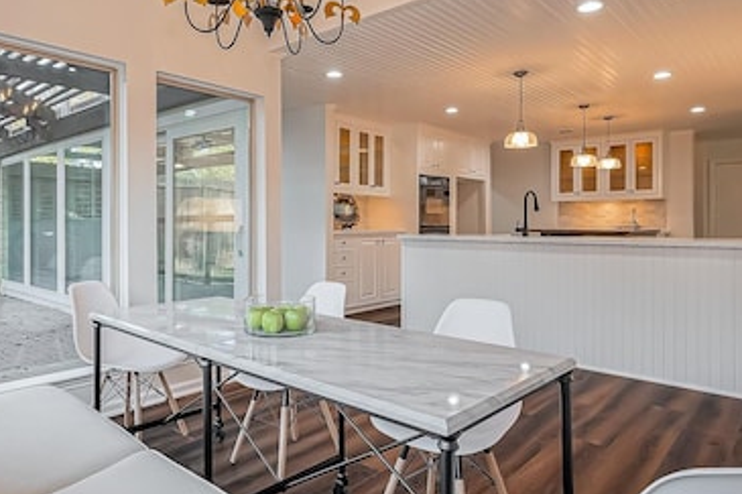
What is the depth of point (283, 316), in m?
2.043
